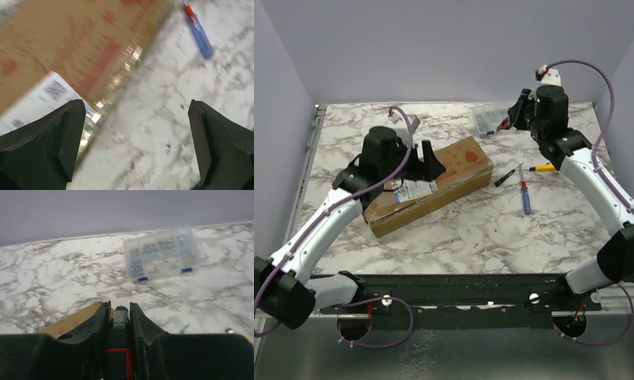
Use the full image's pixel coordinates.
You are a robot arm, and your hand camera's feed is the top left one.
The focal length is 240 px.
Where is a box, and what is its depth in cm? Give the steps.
Location: (61, 42)
Opposite edges: (7, 18), (105, 113)
Apparent size = √((105 - 7)² + (113 - 18)²) = 136 px
Physical size ≈ 13.6 cm
Distance = focal length × physical size / apparent size = 240 × 13.6 / 136 = 24.0 cm
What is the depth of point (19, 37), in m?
0.23
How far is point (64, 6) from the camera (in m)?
0.26
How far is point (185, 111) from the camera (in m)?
0.47
